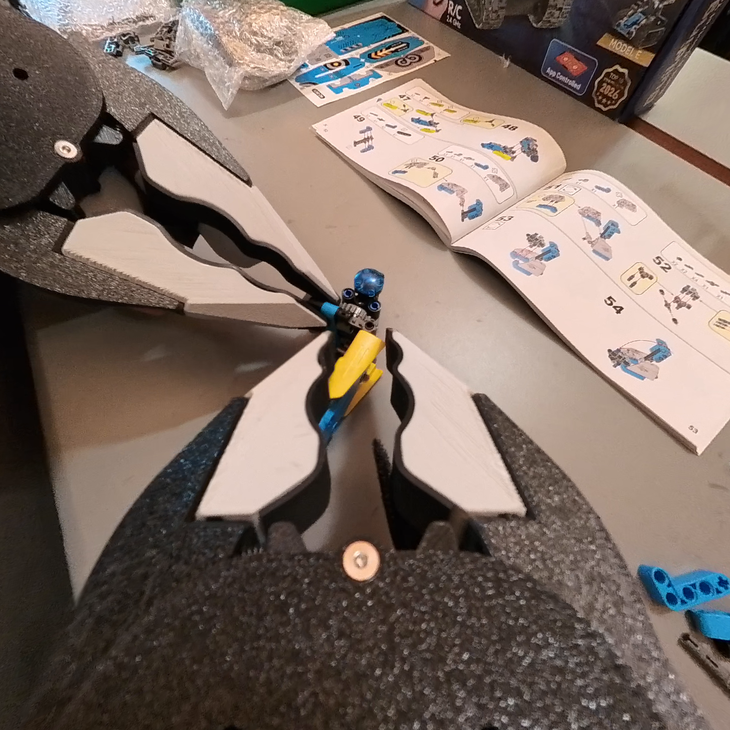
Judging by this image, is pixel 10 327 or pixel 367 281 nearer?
pixel 367 281

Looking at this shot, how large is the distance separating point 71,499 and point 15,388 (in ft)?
0.243

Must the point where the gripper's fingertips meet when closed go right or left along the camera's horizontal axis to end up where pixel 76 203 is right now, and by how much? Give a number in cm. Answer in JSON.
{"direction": "left", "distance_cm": 10.3}

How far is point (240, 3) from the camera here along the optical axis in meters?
0.280

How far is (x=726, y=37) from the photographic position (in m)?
1.053

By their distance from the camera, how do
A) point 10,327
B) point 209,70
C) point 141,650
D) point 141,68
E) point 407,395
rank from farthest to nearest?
point 141,68, point 209,70, point 10,327, point 407,395, point 141,650

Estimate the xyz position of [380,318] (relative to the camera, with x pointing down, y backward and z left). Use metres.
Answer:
(-0.030, -0.199, -0.010)

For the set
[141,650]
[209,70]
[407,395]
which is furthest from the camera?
[209,70]

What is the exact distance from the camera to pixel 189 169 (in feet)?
0.414

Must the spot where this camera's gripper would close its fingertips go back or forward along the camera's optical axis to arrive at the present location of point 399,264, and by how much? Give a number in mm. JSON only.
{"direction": "forward", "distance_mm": 65}

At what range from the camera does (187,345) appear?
7.59 inches

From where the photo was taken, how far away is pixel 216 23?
0.275 meters

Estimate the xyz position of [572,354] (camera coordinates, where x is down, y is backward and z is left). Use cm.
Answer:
(-0.6, -18.6, -12.6)

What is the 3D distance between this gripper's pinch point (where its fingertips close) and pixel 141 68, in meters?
0.429

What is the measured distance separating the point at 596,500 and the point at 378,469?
11.0cm

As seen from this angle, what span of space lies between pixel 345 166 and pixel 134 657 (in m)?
0.305

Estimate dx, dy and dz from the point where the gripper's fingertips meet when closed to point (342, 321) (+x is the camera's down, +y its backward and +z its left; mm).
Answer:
(-7, -5, 11)

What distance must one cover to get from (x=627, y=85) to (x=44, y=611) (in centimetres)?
50.8

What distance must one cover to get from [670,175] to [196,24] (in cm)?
43.7

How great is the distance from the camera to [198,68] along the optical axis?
320mm

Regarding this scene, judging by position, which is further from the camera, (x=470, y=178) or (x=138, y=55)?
(x=138, y=55)

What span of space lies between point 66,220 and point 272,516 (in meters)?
0.126

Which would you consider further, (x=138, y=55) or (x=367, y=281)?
(x=138, y=55)

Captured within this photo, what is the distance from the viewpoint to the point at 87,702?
0.038 metres

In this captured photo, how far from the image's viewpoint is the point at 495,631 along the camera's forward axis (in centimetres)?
4.4

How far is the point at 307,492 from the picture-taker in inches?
2.72

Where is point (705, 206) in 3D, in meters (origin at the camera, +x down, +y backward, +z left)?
(-0.122, -0.235, -0.261)
